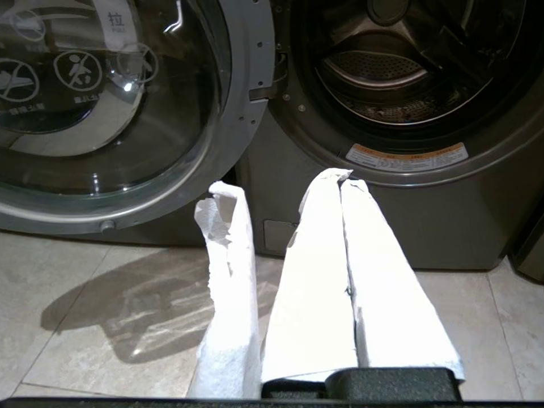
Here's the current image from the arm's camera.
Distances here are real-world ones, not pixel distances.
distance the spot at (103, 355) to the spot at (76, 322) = 120 mm
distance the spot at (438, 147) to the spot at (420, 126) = 69 mm
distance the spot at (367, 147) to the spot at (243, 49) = 323 mm
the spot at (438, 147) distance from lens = 709 mm
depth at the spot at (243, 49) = 538 mm
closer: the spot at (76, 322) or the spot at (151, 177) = the spot at (151, 177)
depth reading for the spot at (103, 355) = 808 mm
